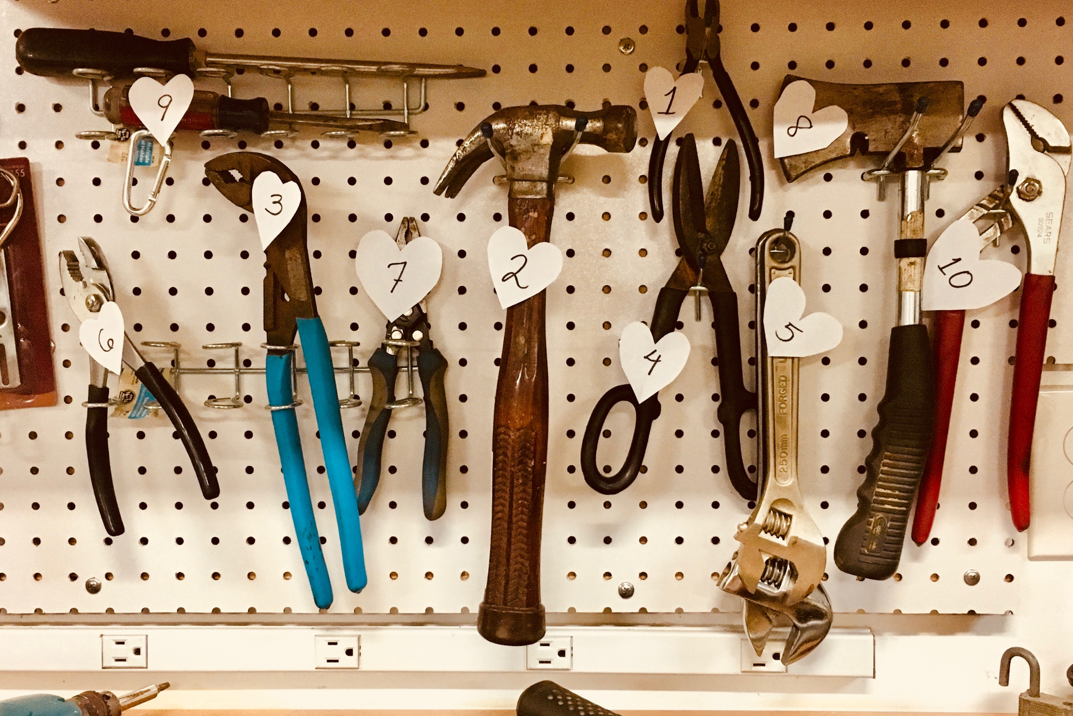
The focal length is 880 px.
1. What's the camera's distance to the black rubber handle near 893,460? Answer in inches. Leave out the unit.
21.1
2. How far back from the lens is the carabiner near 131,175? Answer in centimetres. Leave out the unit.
55.7
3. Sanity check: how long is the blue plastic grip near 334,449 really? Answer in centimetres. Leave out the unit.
17.1
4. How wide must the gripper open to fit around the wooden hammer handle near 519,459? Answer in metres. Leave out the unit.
0.031
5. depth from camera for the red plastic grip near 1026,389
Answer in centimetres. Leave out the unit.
54.5
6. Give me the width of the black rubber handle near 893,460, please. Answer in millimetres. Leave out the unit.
33
